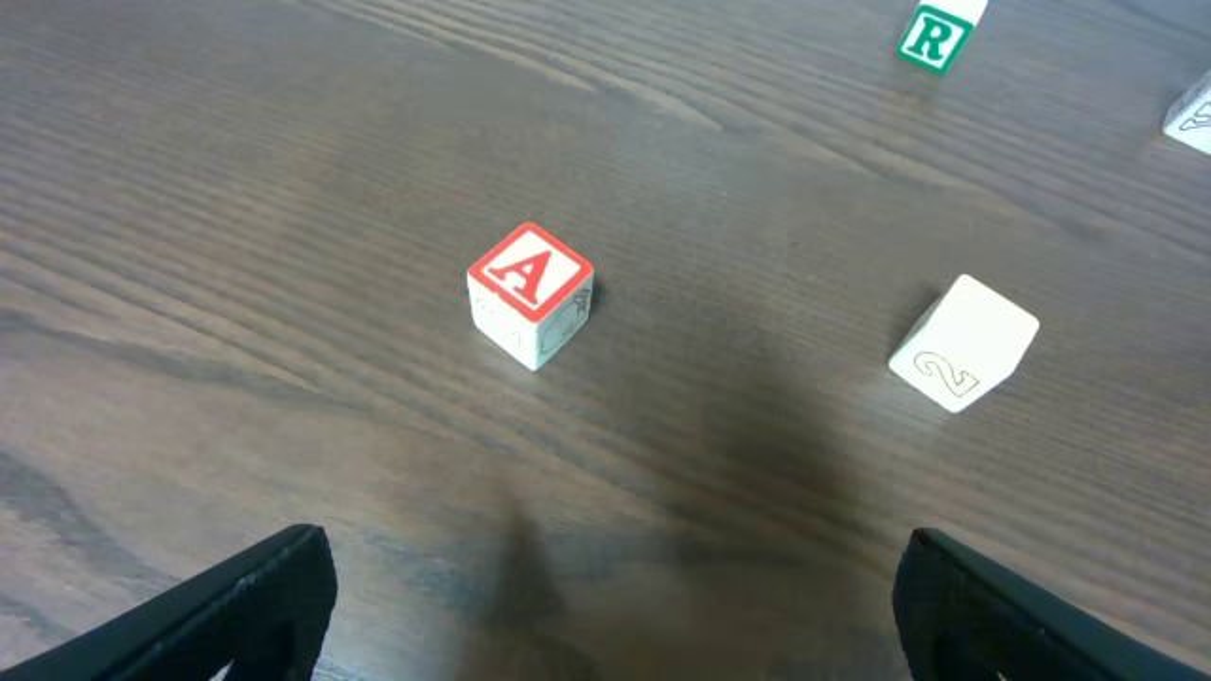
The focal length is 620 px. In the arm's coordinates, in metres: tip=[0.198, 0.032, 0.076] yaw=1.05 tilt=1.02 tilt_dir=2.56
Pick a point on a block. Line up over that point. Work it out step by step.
Block: at (969, 339)
Where the gripper would land: (569, 631)
Gap right in the image ≈ 0.125 m
Gap up in the image ≈ 0.087 m
Image right, in the arm's axes = (cos(yaw), sin(yaw)) = (cos(1.05), sin(1.05)) = (0.498, 0.867)
Image up, in the arm's axes = (-sin(yaw), cos(yaw)) = (-0.867, 0.498)
Move = gap right × image right + gap up × image up = 0.125 × (0.498, 0.867) + 0.087 × (-0.867, 0.498) = (-0.013, 0.152) m
Target = tip + move = (0.198, 0.032) + (-0.013, 0.152) = (0.185, 0.184) m
Length of the move = √((-0.013)² + 0.152²) = 0.153 m
Lined up already (within 0.02 m)? 0.153 ≥ 0.02, so no
